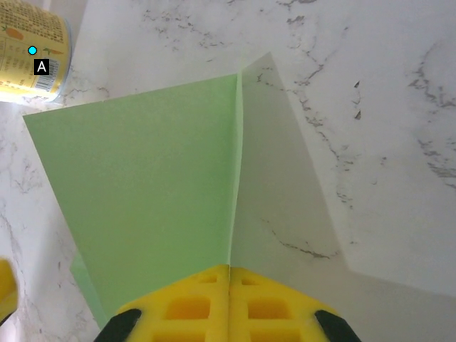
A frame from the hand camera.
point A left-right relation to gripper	left
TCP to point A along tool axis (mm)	156
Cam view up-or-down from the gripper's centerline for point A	up
